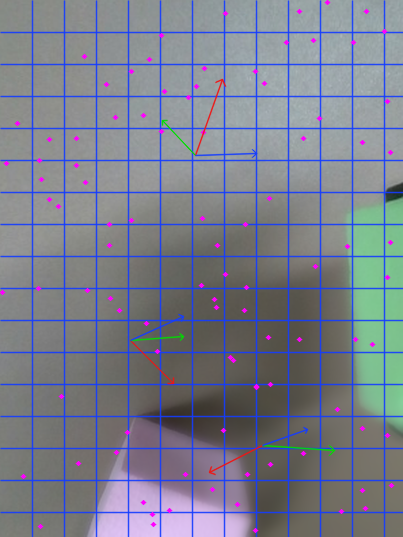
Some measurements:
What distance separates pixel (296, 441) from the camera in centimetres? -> Close to 28.0 centimeters.
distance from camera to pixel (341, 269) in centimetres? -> I'd estimate 27.0 centimeters.
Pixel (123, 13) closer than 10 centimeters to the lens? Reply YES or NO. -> NO
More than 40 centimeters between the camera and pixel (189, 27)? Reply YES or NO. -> NO
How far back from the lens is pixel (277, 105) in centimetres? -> About 26.0 centimeters from the camera.
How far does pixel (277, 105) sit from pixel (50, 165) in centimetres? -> It's about 11.6 centimeters.
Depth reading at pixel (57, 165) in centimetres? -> That's 26.0 centimeters.
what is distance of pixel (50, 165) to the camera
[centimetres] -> 26.0 centimeters or so.
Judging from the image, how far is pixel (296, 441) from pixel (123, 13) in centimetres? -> Looks like 23.4 centimeters.
